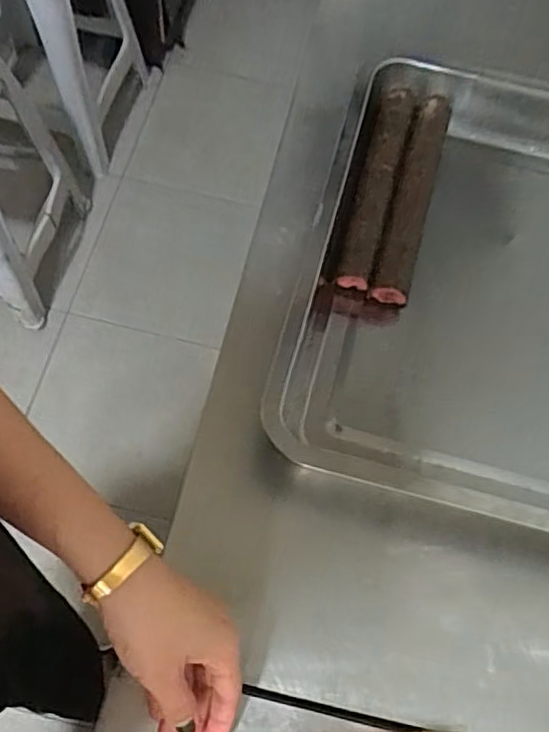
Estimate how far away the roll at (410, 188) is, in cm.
51.2
